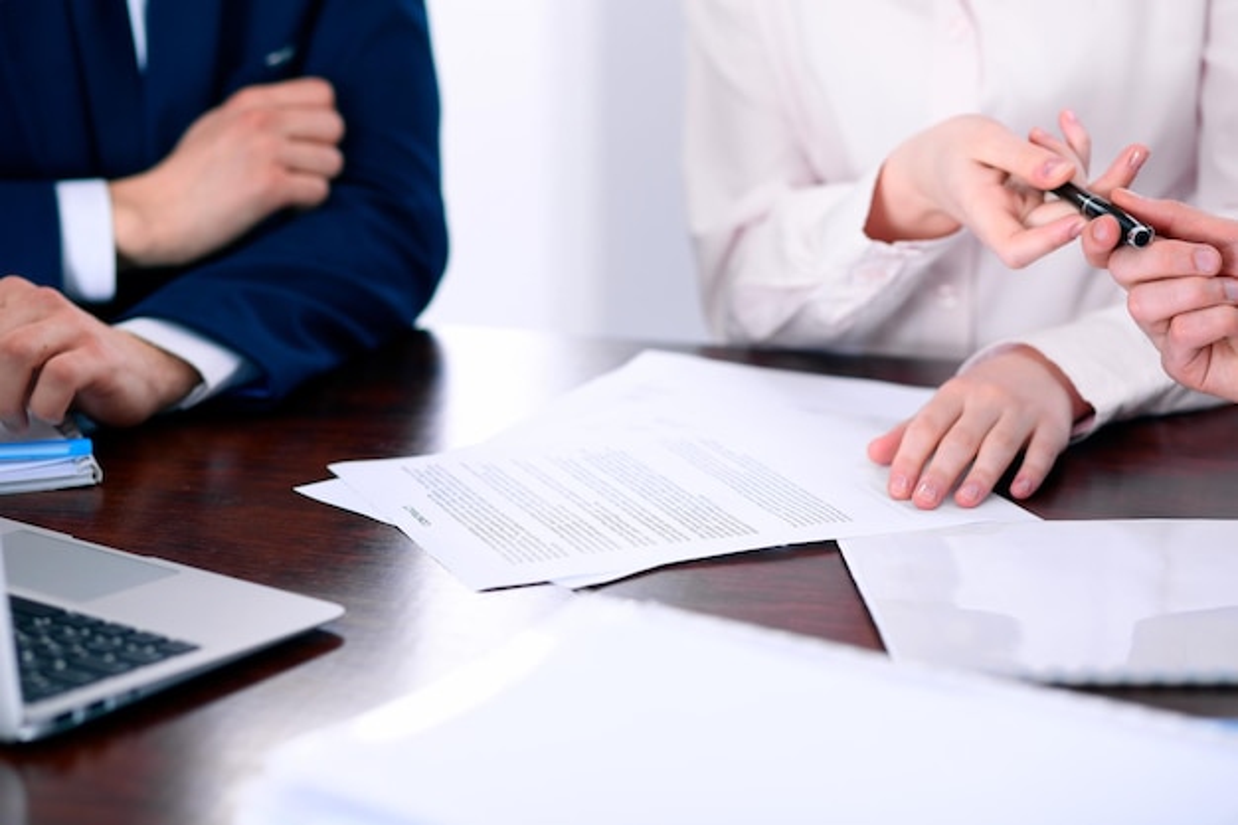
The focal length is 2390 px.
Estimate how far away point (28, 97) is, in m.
1.62
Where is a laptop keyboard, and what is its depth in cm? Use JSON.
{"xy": [78, 647], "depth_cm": 102.9}
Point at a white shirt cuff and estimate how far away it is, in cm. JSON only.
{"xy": [194, 355], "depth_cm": 142.7}
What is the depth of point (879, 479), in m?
1.31
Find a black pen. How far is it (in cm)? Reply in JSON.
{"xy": [1106, 208], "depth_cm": 128.1}
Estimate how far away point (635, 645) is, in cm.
100.1
